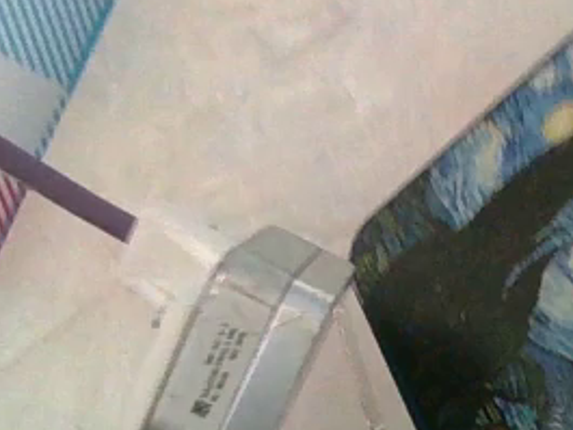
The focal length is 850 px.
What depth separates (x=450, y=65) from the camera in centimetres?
35.9

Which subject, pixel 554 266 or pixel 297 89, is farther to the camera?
pixel 297 89

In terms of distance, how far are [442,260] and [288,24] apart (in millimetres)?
291

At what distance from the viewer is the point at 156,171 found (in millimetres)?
530

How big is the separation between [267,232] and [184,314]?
32 millimetres

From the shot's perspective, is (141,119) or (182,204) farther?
(141,119)

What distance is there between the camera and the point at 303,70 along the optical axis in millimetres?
449

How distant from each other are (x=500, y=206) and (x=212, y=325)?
3.33 inches

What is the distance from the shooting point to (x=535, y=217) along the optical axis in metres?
0.197

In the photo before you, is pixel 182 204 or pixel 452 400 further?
pixel 182 204

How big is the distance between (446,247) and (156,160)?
1.131 feet

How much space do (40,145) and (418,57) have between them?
1.485 ft

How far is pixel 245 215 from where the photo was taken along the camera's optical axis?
43.7cm

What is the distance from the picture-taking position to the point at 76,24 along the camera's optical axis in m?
0.752

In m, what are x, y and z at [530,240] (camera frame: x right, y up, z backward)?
(0.058, -0.006, -0.195)

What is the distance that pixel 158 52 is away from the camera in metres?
0.597

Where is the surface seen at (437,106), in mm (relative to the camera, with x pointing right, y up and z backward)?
(64, 46, -356)

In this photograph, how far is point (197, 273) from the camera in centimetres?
16.3

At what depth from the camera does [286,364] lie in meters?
0.159

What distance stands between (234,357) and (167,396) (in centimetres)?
1.5

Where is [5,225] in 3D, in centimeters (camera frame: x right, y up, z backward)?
(-23.0, -1.0, -74.1)

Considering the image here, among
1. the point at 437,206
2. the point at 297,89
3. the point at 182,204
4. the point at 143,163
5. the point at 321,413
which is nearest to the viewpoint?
the point at 437,206

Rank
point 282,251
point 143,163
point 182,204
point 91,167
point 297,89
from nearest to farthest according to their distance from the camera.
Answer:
point 282,251 → point 297,89 → point 182,204 → point 143,163 → point 91,167
